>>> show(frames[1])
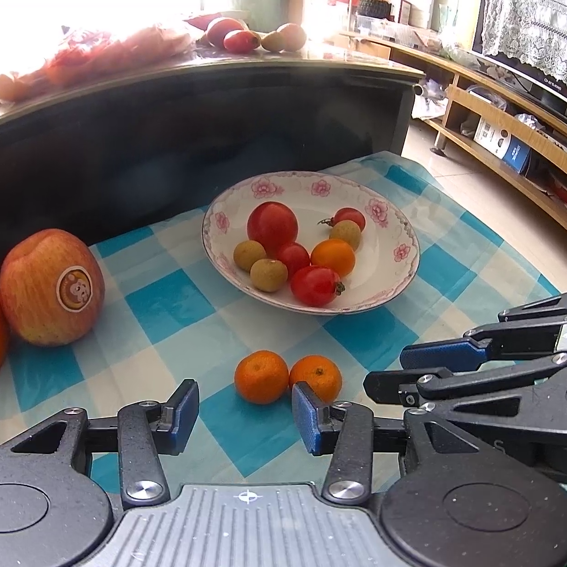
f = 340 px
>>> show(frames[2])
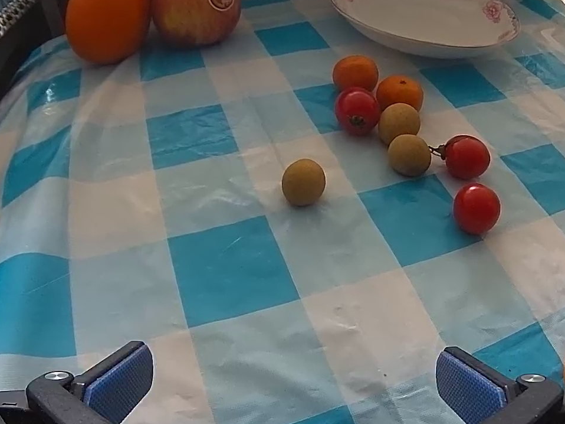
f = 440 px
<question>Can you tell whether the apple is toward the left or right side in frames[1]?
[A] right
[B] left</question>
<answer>B</answer>
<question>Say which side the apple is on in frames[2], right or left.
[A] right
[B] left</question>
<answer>B</answer>
